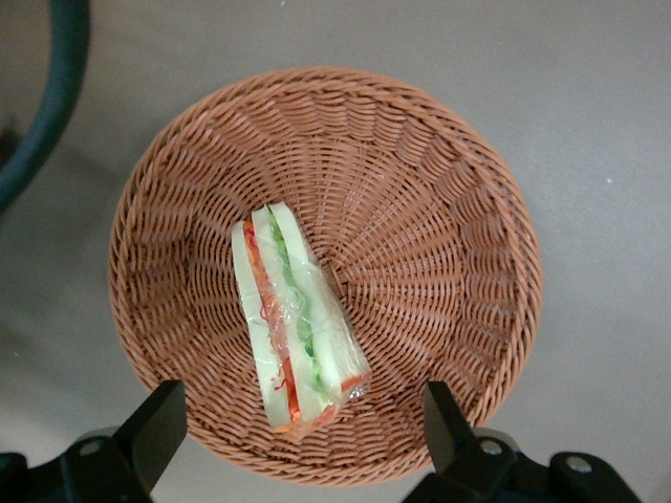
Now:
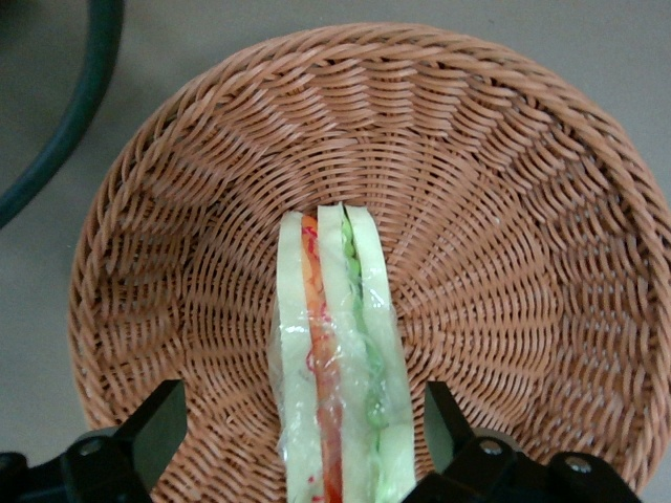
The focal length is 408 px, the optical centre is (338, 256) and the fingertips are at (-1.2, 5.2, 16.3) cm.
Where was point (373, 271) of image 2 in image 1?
[294, 244]
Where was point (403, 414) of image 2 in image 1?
[323, 326]
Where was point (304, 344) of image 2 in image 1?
[257, 304]
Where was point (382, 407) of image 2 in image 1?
[308, 325]
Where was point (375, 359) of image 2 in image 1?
[301, 299]
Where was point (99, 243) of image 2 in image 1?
[121, 285]
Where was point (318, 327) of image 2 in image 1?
[264, 291]
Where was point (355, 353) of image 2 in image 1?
[288, 299]
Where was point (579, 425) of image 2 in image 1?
[476, 351]
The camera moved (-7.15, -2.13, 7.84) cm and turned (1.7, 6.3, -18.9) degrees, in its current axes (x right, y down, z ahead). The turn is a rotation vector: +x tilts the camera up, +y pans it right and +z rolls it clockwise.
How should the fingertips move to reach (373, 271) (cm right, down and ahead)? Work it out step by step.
Same point in image 1: (294, 244)
Lens distortion: small
Without the rotation = (294, 244) rotated by (-1.7, -6.3, 18.9) degrees = (253, 235)
Parallax in x = 253 - 373 = -120 px
Pixels from centre = 253 - 338 = -85 px
Depth = (focal length * move right - pixels from centre * move ahead) / parallax = (408 * (-7.15) - (-85) * 7.84) / (-120) = (-2917.2 - (-666.4)) / (-120) = -2250.8 / (-120) = 18.8 cm
Right of the camera = (x - centre x) * depth / focal length = (373 - 338) * 18.8 / 408 = 1.6 cm
Down from the camera = (y - centre y) * depth / focal length = (271 - 256) * 18.8 / 408 = 0.7 cm
Offset = (right, down, depth) - fingertips = (1.6, 0.7, 18.8) - (-1.2, 5.2, 16.3) = (2.8, -4.5, 2.5) cm
Between the fingers? no
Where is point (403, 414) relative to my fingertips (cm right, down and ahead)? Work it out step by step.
Same point in image 1: (323, 326)
Lens distortion: small
Without the rotation = (323, 326) rotated by (-1.7, -6.3, 18.9) degrees = (254, 323)
Parallax in x = 254 - 403 = -149 px
Pixels from centre = 254 - 338 = -84 px
Depth = (focal length * move right - pixels from centre * move ahead) / parallax = (408 * (-7.15) - (-84) * 7.84) / (-149) = (-2917.2 - (-658.56)) / (-149) = -2258.64 / (-149) = 15.2 cm
Right of the camera = (x - centre x) * depth / focal length = (403 - 338) * 15.2 / 408 = 2.4 cm
Down from the camera = (y - centre y) * depth / focal length = (414 - 256) * 15.2 / 408 = 5.9 cm
Offset = (right, down, depth) - fingertips = (2.4, 5.9, 15.2) - (-1.2, 5.2, 16.3) = (3.6, 0.7, -1.1) cm
Between the fingers? maybe
